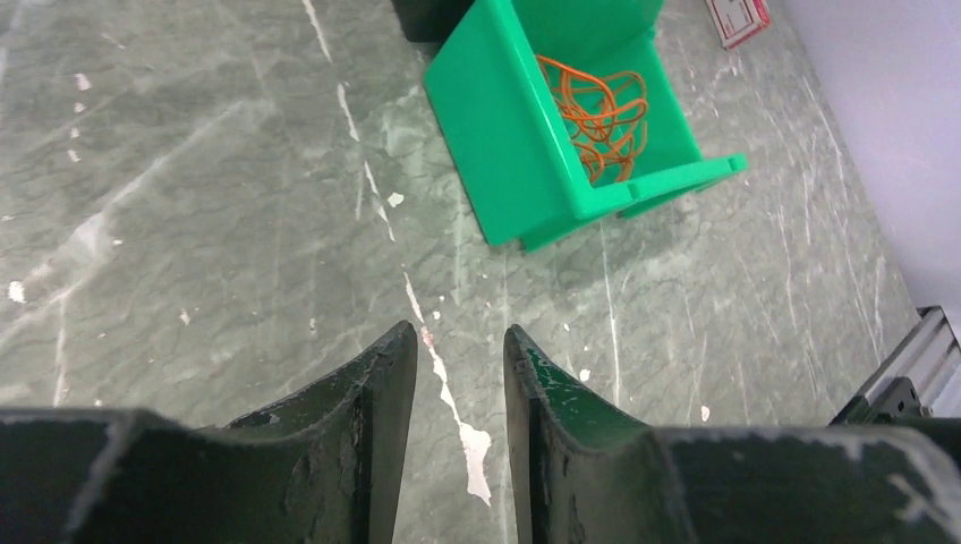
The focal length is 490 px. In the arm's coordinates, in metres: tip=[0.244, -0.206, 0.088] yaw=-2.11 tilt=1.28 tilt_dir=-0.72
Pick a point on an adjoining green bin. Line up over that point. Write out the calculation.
Adjoining green bin: at (535, 198)
Where the gripper would land: (370, 366)
Error right in the picture ≈ 0.051 m
Error up in the picture ≈ 0.072 m
Picture right, in the arm's axes = (cos(yaw), sin(yaw)) = (cos(-2.11), sin(-2.11)) = (-0.513, -0.858)
Picture up, in the arm's axes = (-sin(yaw), cos(yaw)) = (0.858, -0.513)
Move = error right · picture right + error up · picture up = 0.051 · (-0.513, -0.858) + 0.072 · (0.858, -0.513) = (0.036, -0.081) m
Target = tip + move = (0.244, -0.206) + (0.036, -0.081) = (0.280, -0.287) m
Distance to move = √(0.036² + (-0.081)²) = 0.089 m
Lined up already (within 0.02 m)? 0.089 ≥ 0.02, so no
